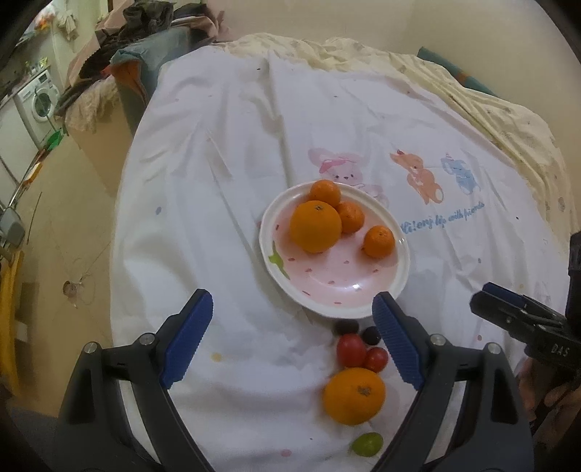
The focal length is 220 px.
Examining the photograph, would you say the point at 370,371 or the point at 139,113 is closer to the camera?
the point at 370,371

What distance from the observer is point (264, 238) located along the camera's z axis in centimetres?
25.8

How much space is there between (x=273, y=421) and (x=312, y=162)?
0.367 meters

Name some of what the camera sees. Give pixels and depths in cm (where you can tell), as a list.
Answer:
- pink strawberry-print plate (348, 287): 26.3 cm
- washing machine (37, 102)
- floor (65, 254)
- green grape (366, 444)

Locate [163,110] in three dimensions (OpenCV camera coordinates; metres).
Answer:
(-0.233, -0.224, 0.313)

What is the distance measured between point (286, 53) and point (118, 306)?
35.29 inches

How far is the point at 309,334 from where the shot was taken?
0.222m

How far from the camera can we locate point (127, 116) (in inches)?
12.81

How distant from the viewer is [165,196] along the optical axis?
0.248 meters

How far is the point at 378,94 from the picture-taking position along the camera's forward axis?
56.4 centimetres

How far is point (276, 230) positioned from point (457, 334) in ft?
0.952

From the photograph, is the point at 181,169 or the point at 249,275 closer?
the point at 249,275

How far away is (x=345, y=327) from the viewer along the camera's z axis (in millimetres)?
228

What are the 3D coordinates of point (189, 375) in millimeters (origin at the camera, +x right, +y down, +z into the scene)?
(-96, 133, 163)

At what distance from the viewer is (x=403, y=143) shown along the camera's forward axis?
16.89 inches

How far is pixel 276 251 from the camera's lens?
26.4 cm

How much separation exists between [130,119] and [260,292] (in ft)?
1.439

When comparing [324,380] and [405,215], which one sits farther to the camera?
[405,215]
